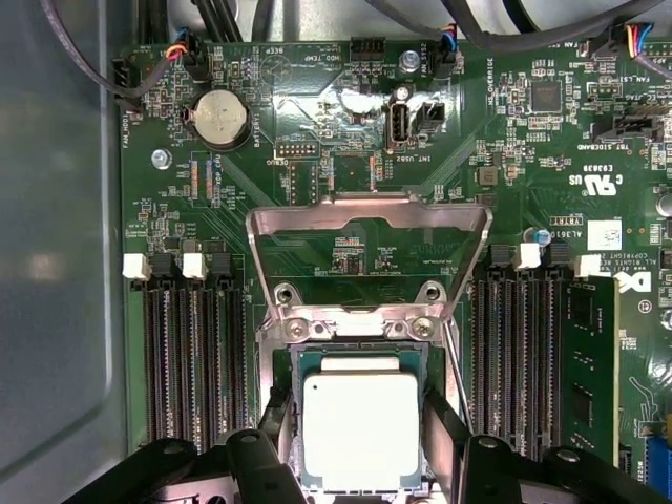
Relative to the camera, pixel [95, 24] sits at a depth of 14.6 centimetres.
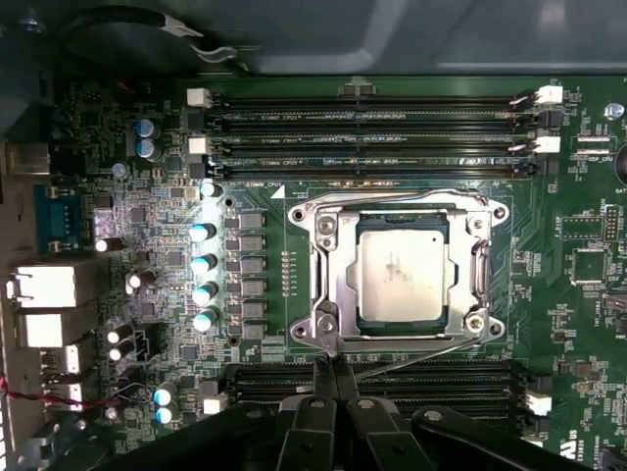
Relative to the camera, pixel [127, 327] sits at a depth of 18.2 centimetres.
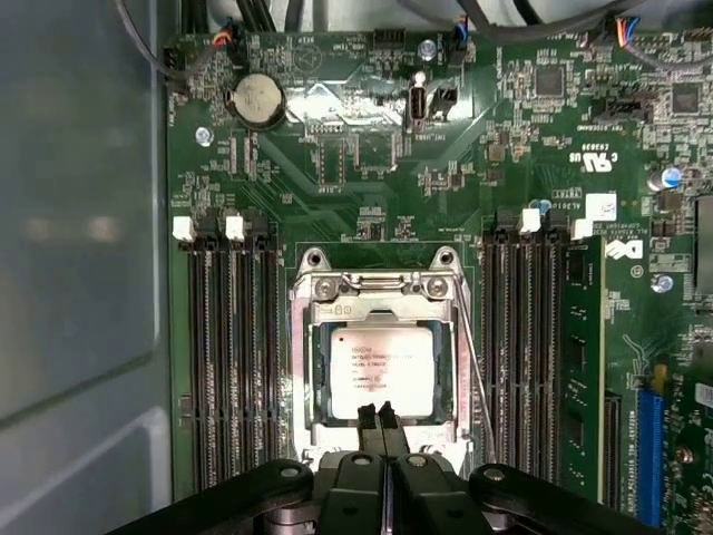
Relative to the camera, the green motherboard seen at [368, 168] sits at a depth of 18.7 centimetres.
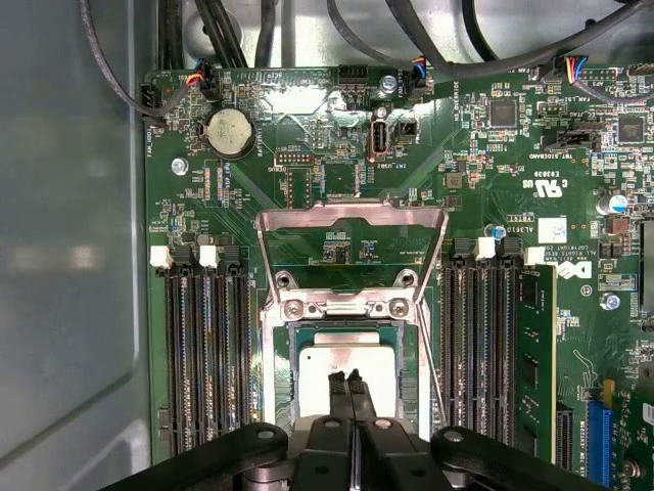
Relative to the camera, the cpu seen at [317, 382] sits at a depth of 17.7 centimetres.
